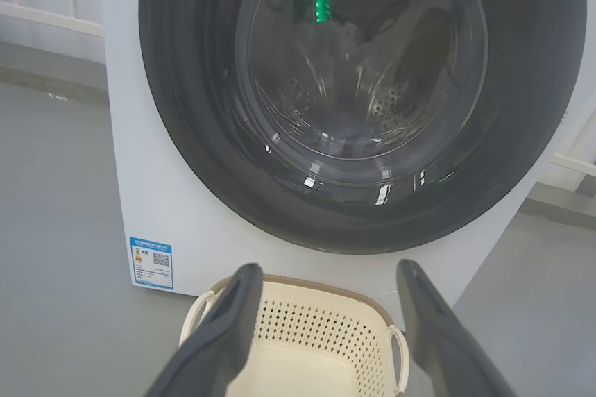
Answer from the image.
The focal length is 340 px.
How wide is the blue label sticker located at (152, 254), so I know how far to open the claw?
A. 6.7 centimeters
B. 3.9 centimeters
A.
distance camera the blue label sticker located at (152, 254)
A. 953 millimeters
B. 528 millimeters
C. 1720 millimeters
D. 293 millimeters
B.
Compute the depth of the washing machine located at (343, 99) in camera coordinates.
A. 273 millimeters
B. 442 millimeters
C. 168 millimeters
B.
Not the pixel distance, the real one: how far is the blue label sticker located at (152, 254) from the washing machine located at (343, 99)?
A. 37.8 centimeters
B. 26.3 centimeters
A.
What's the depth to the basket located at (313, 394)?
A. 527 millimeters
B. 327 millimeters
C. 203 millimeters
A.
